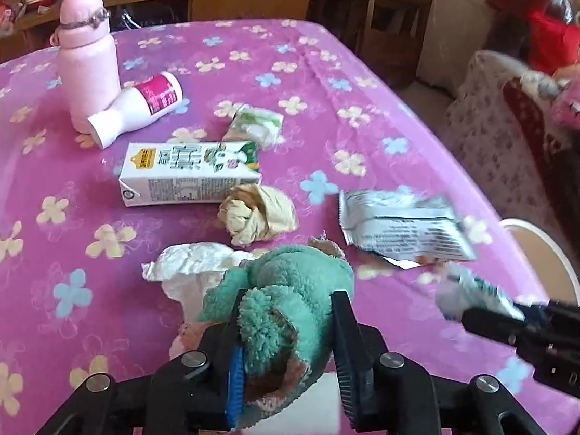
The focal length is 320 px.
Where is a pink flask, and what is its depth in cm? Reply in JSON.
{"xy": [88, 56], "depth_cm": 24.1}
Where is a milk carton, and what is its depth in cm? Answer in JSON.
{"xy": [187, 173], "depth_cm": 24.4}
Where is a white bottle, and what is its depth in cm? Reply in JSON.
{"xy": [140, 108], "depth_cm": 29.7}
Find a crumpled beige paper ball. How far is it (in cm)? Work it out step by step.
Position in the image: (257, 213)
Endpoints: (246, 184), (266, 239)
Apparent size = sqrt((266 - 246)**2 + (239 - 184)**2) = 59 px
Actual size ~ 4.5 cm
Distance from the camera = focal length * actual size / apparent size = 320 * 4.5 / 59 = 24.4 cm
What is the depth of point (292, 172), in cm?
31.9
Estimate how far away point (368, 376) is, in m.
0.073
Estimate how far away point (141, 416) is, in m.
0.063
